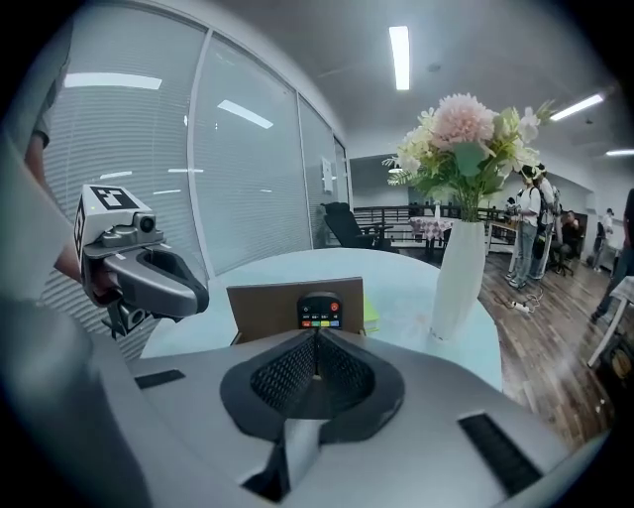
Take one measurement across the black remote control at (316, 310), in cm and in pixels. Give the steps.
Real size ≈ 4.4 cm
Edge pixels: (297, 310), (342, 310)
Apparent size = 342 - 297 = 45 px
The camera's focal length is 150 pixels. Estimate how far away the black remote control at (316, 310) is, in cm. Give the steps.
Distance from the camera = focal length * real size / apparent size = 150 * 4.4 / 45 = 14.7 cm
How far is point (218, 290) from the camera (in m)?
0.517
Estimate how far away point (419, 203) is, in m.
3.438
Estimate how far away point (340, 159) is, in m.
2.666
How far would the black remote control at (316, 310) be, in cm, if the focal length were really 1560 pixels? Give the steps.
Distance from the camera = focal length * real size / apparent size = 1560 * 4.4 / 45 = 152.5 cm
